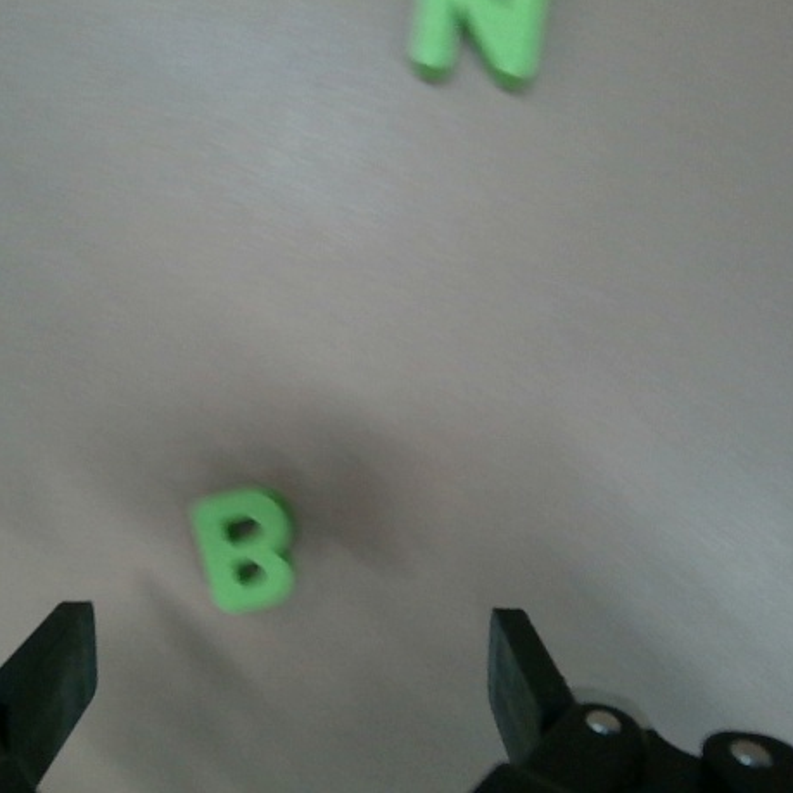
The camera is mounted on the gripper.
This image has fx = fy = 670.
gripper opening for the small green letter at x=244, y=526 = 1.0 in.
